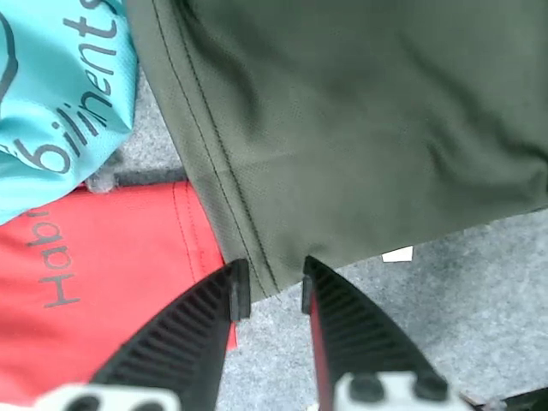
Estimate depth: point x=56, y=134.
0.144m

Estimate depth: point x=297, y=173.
0.184m

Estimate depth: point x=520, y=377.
0.275m

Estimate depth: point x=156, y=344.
0.093m

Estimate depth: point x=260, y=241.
0.197m

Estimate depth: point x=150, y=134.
0.174m

